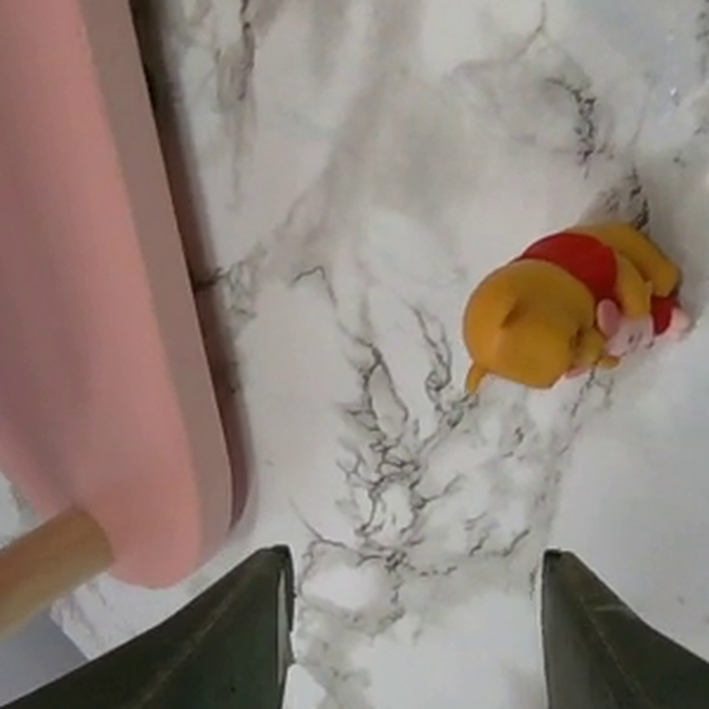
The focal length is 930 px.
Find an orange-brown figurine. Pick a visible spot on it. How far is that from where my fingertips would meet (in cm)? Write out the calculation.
Where the fingertips would meet: at (414, 568), depth ≈ 14.9 cm
Orange-brown figurine: at (585, 297), depth ≈ 18.2 cm
Ahead = object depth − fingertip depth = 18.2 − 14.9 = 3.3 cm
Right of the fingertips ≈ 3.2 cm
Down from the fingertips ≈ -4.9 cm
Straight-line distance = √(ahead² + right² + down²) = √(3.3² + 3.2² + (-4.9)²) = 6.7 cm
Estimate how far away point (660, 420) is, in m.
0.220
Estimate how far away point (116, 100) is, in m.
0.249
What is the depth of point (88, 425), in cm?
34.4
